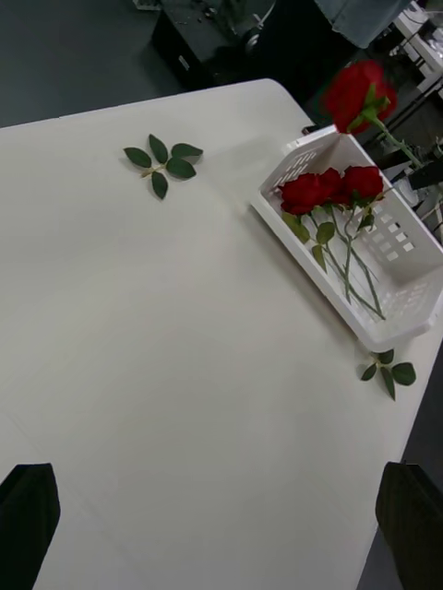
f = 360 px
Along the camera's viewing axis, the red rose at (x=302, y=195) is 63 centimeters out.
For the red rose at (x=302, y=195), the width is 7 centimeters.
